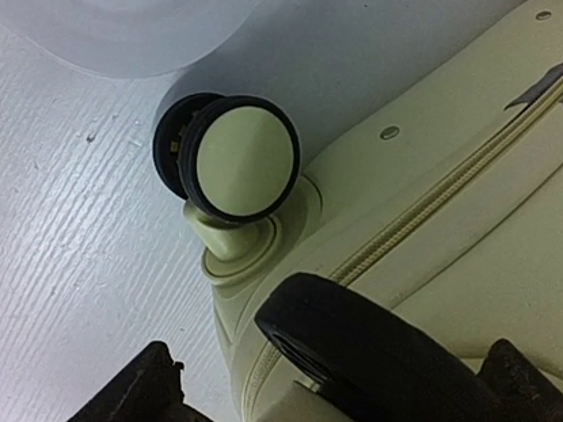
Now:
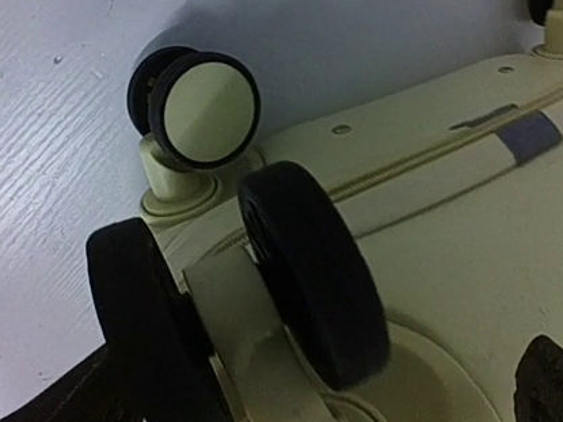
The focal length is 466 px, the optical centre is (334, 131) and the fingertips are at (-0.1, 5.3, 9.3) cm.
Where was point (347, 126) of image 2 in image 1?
[395, 128]
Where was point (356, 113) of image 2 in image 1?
[400, 106]
